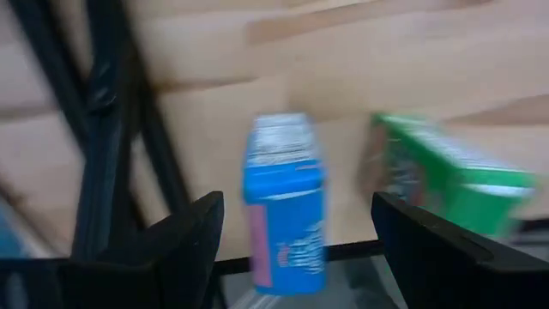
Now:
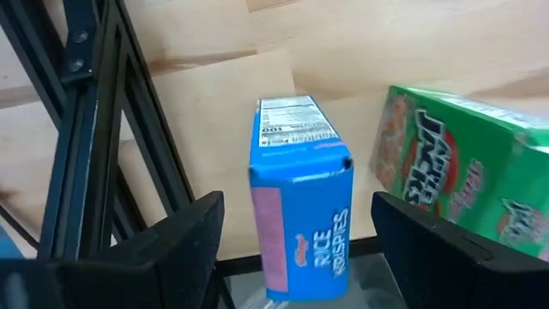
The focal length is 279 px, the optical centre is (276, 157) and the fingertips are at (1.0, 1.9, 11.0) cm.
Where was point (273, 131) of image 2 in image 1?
[262, 152]
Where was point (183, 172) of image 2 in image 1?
[183, 182]
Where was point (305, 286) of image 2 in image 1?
[287, 283]
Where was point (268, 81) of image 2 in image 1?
[265, 102]
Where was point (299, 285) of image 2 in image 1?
[282, 282]
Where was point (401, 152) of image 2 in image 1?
[379, 173]
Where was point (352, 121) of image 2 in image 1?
[339, 141]
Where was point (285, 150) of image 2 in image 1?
[272, 169]
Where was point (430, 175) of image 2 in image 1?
[402, 196]
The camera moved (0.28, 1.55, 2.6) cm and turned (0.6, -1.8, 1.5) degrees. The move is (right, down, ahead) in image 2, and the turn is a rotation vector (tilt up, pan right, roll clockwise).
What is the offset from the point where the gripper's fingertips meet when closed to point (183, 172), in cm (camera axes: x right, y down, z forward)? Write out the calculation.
Match in image 1: (183, 182)
Lens distortion: small
Without the rotation = (183, 182) rotated by (-0.6, 1.8, -1.5) degrees = (193, 187)
Parallax in y = 187 - 172 = 15 px
Pixels from centre = 187 - 157 = 30 px
Depth = (focal length × move down - pixels from centre × move ahead) / parallax = (279 × 1.55 - 30 × 2.6) / 15 = (432.45 - 78) / 15 = 354.45 / 15 = 23.6 cm
Right of the camera = (x - centre x) × depth / focal length = (183 - 276) × 23.6 / 279 = -7.9 cm
Down from the camera = (y - centre y) × depth / focal length = (172 - 157) × 23.6 / 279 = 1.3 cm
Offset = (right, down, depth) - fingertips = (-7.9, 1.3, 23.6) - (1.0, 1.9, 11.0) = (-8.9, -0.6, 12.6) cm
Is that point where the fingertips would close? no
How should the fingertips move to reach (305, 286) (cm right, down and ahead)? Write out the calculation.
Match in image 1: (287, 283)
Lens distortion: small
Without the rotation = (287, 283) rotated by (-0.6, 1.8, -1.5) degrees = (299, 286)
Parallax in x = 299 - 305 = -6 px, too small to triangulate
Depth by eye ≈ 13.2 cm
Right of the camera = (x - centre x) × depth / focal length = (305 - 276) × 13.2 / 279 = 1.4 cm
Down from the camera = (y - centre y) × depth / focal length = (286 - 157) × 13.2 / 279 = 6.1 cm
Offset = (right, down, depth) - fingertips = (1.4, 6.1, 13.2) - (1.0, 1.9, 11.0) = (0.4, 4.2, 2.2) cm
Is that point where the fingertips would close? no
